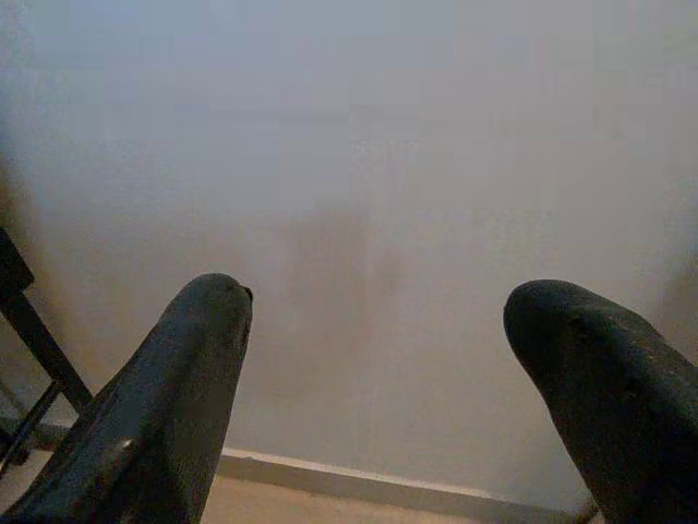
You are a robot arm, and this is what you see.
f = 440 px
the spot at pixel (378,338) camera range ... 48.3 centimeters.
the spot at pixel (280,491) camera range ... 79.7 centimeters.
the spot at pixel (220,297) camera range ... 8.9 centimeters.
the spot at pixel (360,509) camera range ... 77.3 centimeters.
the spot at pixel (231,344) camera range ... 8.6 centimeters.
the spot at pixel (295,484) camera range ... 78.3 centimeters.
